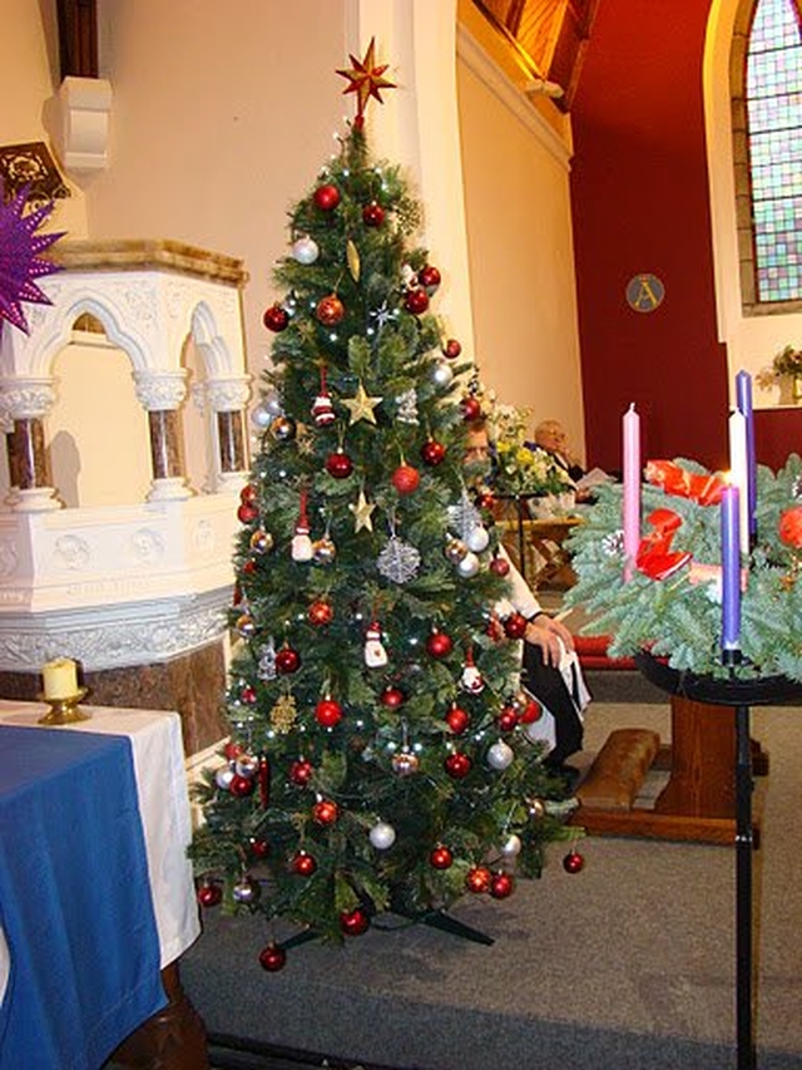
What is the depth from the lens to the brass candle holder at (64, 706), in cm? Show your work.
Edges: (38, 721), (89, 712)
Real size parallel to the image plane ~ 10.8 cm
Size in the image = sqrt((89 - 38)**2 + (721 - 712)**2) = 52 px
Focal length ~ 1090 px
Distance = focal length * real size / size in the image = 1090 * 10.8 / 52 = 226.4 cm
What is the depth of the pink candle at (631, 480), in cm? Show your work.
Edges: (631, 403), (631, 575)
Real size parallel to the image plane ~ 28.1 cm
Size in the image = 575 - 403 = 172 px
Distance = focal length * real size / size in the image = 1090 * 28.1 / 172 = 178.1 cm
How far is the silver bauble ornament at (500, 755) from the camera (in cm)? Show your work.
Edges: (490, 766), (510, 746)
Real size parallel to the image plane ~ 6.4 cm
Size in the image = sqrt((510 - 490)**2 + (766 - 746)**2) = 28 px
Distance = focal length * real size / size in the image = 1090 * 6.4 / 28 = 249.1 cm
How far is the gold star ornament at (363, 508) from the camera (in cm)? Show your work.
Edges: (359, 491), (371, 531)
Real size parallel to the image plane ~ 9.2 cm
Size in the image = sqrt((371 - 359)**2 + (531 - 491)**2) = 42 px
Distance = focal length * real size / size in the image = 1090 * 9.2 / 42 = 238.8 cm
